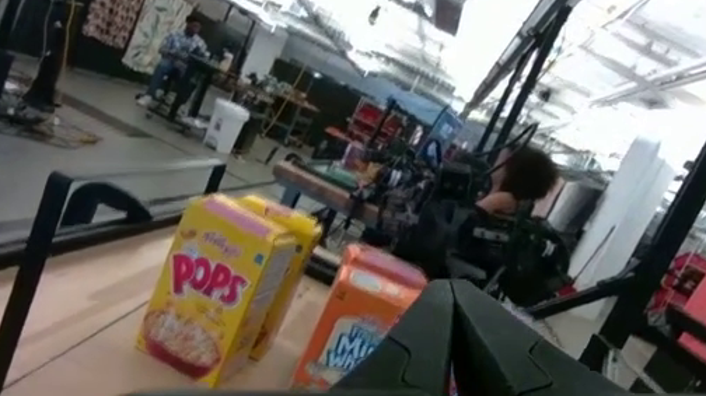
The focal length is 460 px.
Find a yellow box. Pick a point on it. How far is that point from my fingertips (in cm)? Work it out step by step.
Where the fingertips would meet: pixel (455, 302), depth ≈ 11.0 cm
Yellow box: pixel (231, 253), depth ≈ 32.2 cm
Forward = object depth - fingertip depth = 32.2 - 11.0 = 21.2 cm
Right of the fingertips ≈ -13.9 cm
Down from the fingertips ≈ 0.2 cm
Straight-line distance = sqrt(forward^2 + right^2 + down^2) = sqrt(21.2^2 + (-13.9)^2 + 0.2^2) = 25.4 cm
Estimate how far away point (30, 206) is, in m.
2.400
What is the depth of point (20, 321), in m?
0.241
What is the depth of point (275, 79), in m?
5.283
